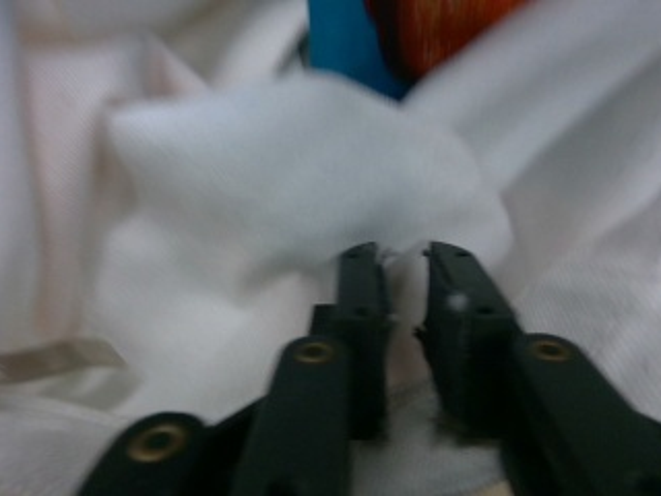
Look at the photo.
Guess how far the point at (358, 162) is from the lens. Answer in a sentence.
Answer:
Seen from the camera, the point at (358, 162) lies at a depth of 11.0 cm.
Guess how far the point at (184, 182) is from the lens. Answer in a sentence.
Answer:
Seen from the camera, the point at (184, 182) lies at a depth of 10.4 cm.
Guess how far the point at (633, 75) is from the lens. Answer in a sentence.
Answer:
Seen from the camera, the point at (633, 75) lies at a depth of 11.4 cm.
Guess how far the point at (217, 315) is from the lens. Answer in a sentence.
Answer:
Seen from the camera, the point at (217, 315) lies at a depth of 10.1 cm.
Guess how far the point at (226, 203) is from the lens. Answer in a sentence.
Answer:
Seen from the camera, the point at (226, 203) lies at a depth of 11.1 cm.
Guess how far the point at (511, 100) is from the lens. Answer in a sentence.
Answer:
Seen from the camera, the point at (511, 100) lies at a depth of 12.0 cm.
